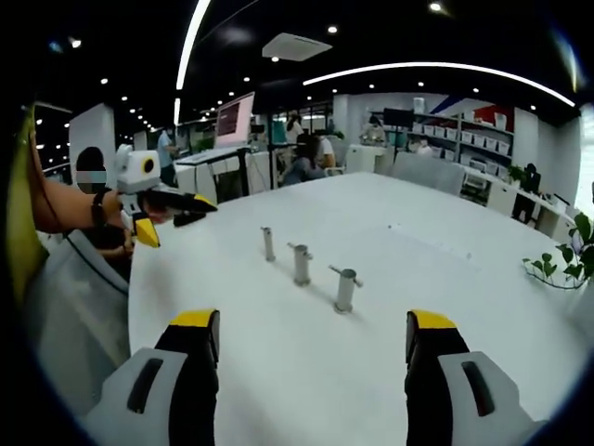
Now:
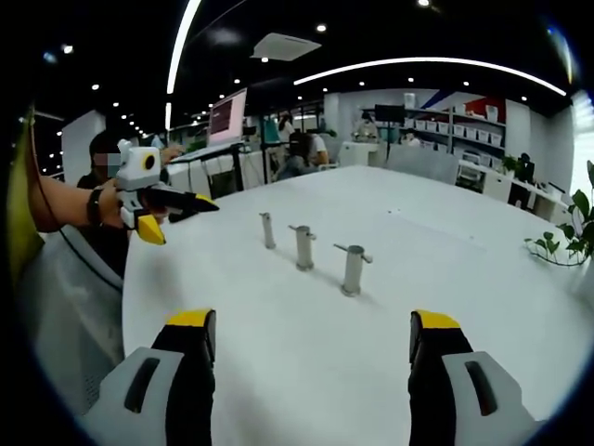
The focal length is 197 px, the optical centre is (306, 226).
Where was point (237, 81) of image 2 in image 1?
[246, 79]
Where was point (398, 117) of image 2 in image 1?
[407, 122]
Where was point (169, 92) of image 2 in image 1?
[178, 88]
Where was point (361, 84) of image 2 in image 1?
[371, 86]
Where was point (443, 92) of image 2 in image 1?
[452, 98]
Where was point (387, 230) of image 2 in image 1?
[385, 246]
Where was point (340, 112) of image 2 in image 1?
[348, 114]
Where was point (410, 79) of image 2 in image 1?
[420, 83]
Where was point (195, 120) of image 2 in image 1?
[204, 116]
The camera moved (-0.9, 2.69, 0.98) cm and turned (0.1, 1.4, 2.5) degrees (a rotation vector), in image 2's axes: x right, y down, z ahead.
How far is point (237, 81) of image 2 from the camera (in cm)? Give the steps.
Same point in image 1: (246, 79)
Lens distortion: too large to triangulate
Estimated depth ≈ 374.0 cm
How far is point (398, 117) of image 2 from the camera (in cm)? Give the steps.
Same point in image 1: (407, 122)
Lens distortion: too large to triangulate
Estimated depth ≈ 308.0 cm
